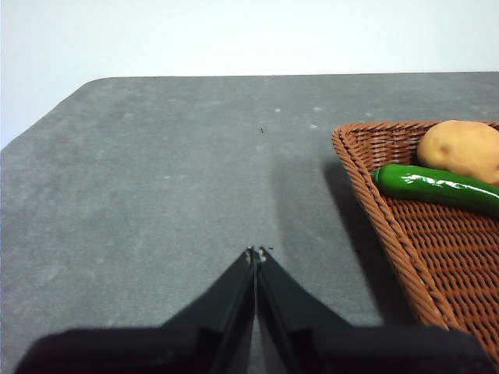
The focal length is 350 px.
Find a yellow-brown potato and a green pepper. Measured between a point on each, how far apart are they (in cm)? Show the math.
Yellow-brown potato: pixel (461, 147), depth ≈ 32.1 cm
Green pepper: pixel (399, 181), depth ≈ 33.2 cm
Offset in the image plane ≈ 6.0 cm
Depth offset = 33.2 - 32.1 = 1.1 cm
Distance = sqrt(offset in the image plane^2 + depth offset^2) = sqrt(6.0^2 + 1.1^2) = 6.1 cm
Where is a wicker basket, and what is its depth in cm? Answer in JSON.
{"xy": [440, 247], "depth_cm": 28.9}
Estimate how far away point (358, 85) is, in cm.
69.2
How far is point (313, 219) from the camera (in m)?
0.34
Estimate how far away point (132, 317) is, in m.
0.25
